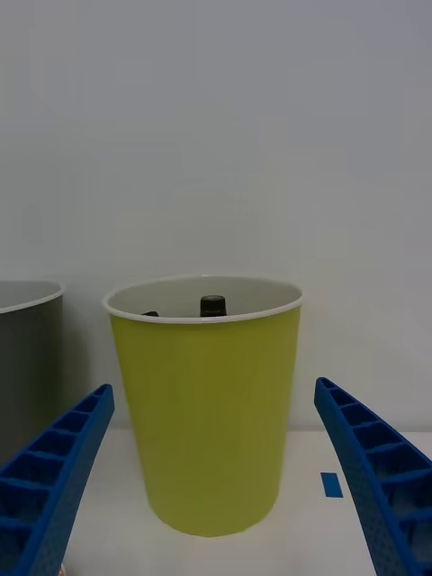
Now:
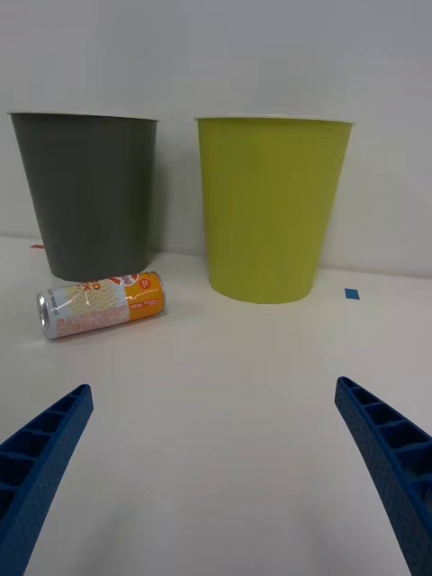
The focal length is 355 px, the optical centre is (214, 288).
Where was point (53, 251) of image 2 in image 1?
out of view
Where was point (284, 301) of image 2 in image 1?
[248, 524]
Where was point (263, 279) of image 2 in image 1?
[215, 507]
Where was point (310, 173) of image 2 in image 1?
[259, 375]
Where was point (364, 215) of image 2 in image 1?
[326, 367]
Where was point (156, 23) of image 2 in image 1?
[56, 178]
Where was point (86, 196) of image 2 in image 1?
out of view
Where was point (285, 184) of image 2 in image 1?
[229, 395]
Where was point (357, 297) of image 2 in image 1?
[339, 491]
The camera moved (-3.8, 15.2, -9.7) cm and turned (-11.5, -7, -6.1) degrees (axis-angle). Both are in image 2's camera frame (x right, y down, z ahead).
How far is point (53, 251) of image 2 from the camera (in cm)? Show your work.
Match in image 1: out of view, so can't triangulate
Depth by eye: about 51.8 cm
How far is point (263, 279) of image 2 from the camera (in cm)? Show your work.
Match in image 1: (215, 507)
Lens distortion: small
Without the rotation = (215, 507) rotated by (11.5, 7, 6.1) degrees = (239, 420)
Parallax in y = 420 - 279 = 141 px
Pixels from centre = 420 - 288 = 132 px
Depth = (focal length * move down - pixels from centre * move ahead) / parallax = (355 * 15.2 - 132 * (-9.7)) / 141 = (5396 - (-1280.4)) / 141 = 6676.4 / 141 = 47.4 cm
